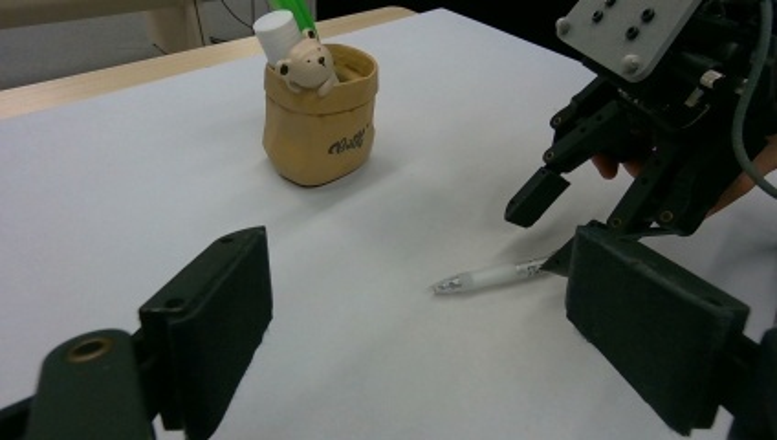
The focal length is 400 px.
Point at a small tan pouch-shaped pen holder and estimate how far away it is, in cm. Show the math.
Position in the image: (319, 129)
Edge pixels: (267, 113), (373, 116)
Size in the image = sqrt((373 - 267)**2 + (116 - 113)**2) = 106 px
Physical size ~ 7.4 cm
Distance from the camera = focal length * physical size / size in the image = 400 * 7.4 / 106 = 27.9 cm
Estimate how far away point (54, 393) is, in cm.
5.3
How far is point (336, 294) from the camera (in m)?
0.230
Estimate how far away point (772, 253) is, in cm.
29.8
